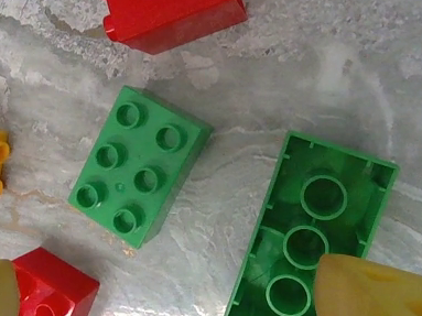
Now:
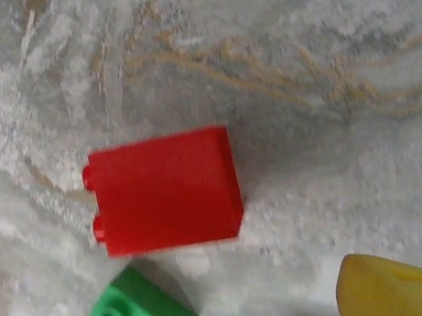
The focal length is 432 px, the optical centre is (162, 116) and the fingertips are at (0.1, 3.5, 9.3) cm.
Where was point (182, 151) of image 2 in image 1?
out of view
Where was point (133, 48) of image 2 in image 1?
out of view
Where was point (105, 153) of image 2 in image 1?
out of view
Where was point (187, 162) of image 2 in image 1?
out of view
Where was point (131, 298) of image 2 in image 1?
[145, 97]
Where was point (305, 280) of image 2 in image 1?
[311, 71]
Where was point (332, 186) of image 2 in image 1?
out of view
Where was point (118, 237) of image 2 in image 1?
[126, 26]
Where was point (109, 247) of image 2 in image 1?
[119, 36]
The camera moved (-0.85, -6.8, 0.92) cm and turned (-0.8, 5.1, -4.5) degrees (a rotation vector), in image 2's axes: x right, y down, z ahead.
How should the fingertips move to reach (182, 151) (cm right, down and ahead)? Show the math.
Match in image 1: out of view, so can't triangulate
Depth ≈ 11.9 cm
Right of the camera = (x − centre x) × depth / focal length = (182 − 162) × 11.9 / 432 = 0.6 cm
Down from the camera = (y − centre y) × depth / focal length = (151 − 116) × 11.9 / 432 = 1.0 cm
Offset = (right, down, depth) − fingertips = (0.6, 1.0, 11.9) − (0.1, 3.5, 9.3) = (0.5, -2.5, 2.6) cm
Would closing now pinch that exact spot? no
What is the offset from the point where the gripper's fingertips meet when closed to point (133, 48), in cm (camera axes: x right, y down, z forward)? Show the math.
Match in image 1: out of view, so can't triangulate
Depth ≈ 15.6 cm
Right of the camera = (x − centre x) × depth / focal length = (133 − 162) × 15.6 / 432 = -1.0 cm
Down from the camera = (y − centre y) × depth / focal length = (48 − 116) × 15.6 / 432 = -2.5 cm
Offset = (right, down, depth) − fingertips = (-1.0, -2.5, 15.6) − (0.1, 3.5, 9.3) = (-1.1, -6.0, 6.3) cm
Would closing now pinch that exact spot? no
